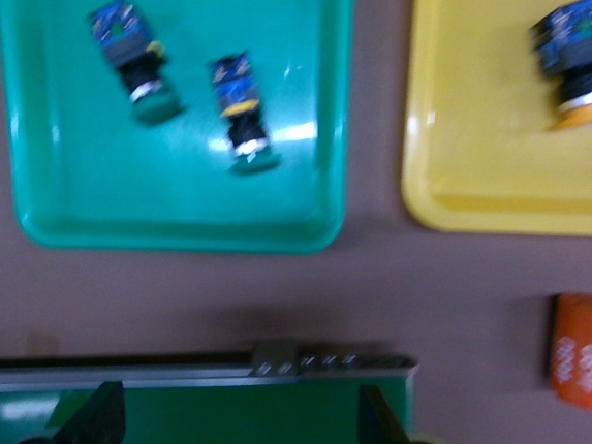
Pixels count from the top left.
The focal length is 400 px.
### Should the end effector go left or right so it's aligned with the orange cylinder?
A: right
B: left
A

### How far does the hand need to go straight ahead to be even with the orange cylinder?
A: 3 inches
B: 2 inches
C: 5 inches
D: 1 inch
C

